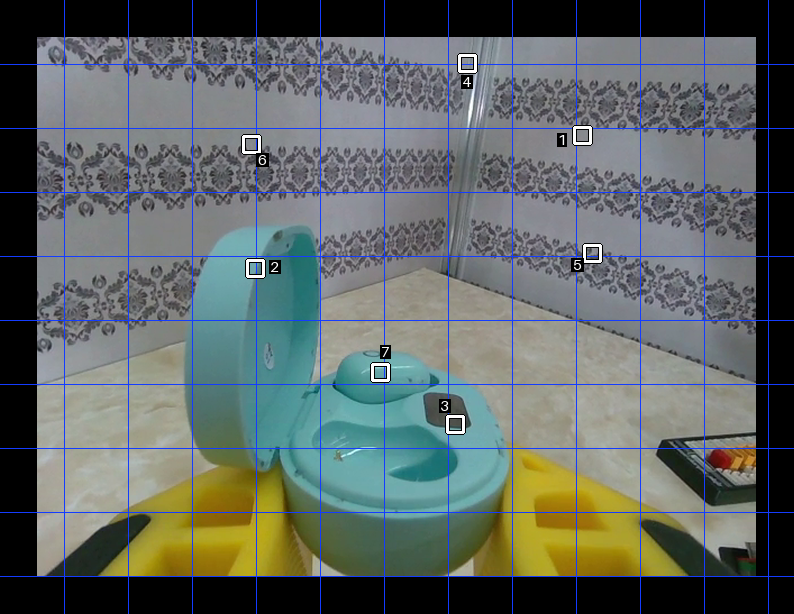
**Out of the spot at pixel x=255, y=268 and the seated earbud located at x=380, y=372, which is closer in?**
spot at pixel x=255, y=268

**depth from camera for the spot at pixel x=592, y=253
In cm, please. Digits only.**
78.4

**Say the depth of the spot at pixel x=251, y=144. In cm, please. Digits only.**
55.0

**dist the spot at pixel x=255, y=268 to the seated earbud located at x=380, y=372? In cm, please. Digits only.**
4.1

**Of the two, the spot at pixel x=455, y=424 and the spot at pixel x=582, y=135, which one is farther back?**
spot at pixel x=582, y=135

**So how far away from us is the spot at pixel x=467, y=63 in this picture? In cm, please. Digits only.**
81.4

